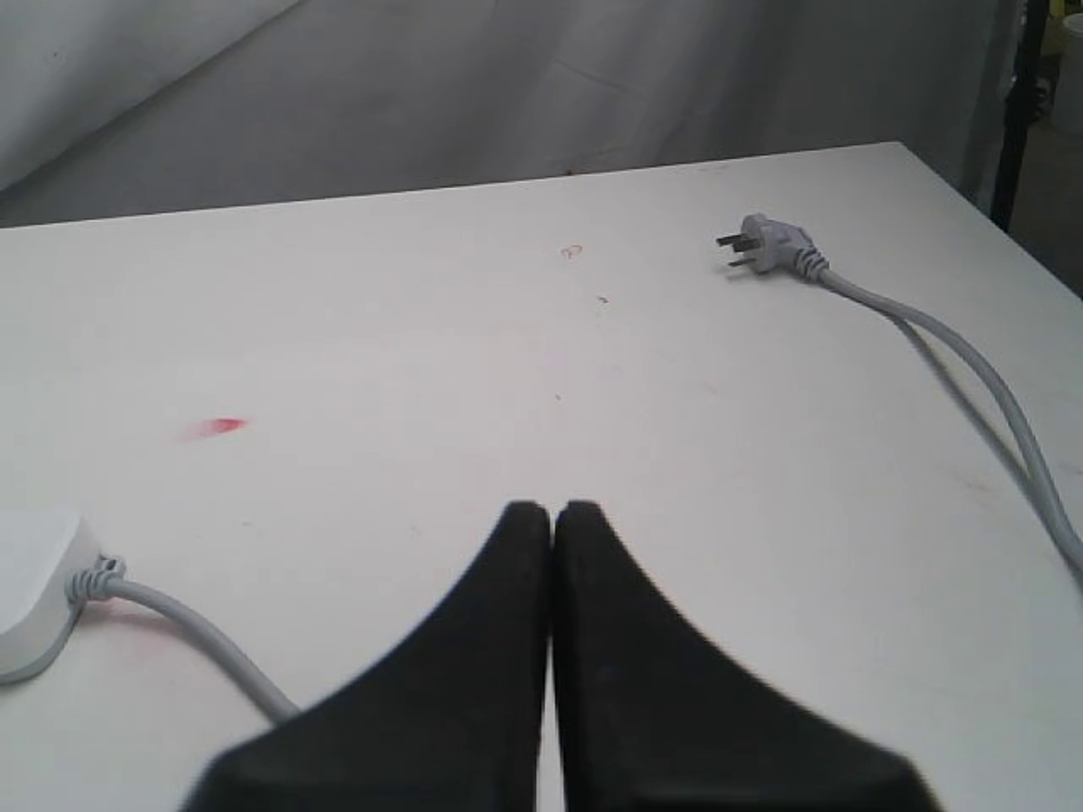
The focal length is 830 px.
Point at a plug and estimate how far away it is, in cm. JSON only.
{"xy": [769, 244], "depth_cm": 50.5}
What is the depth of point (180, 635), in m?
0.325
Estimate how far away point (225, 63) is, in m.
0.858
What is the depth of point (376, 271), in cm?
55.9
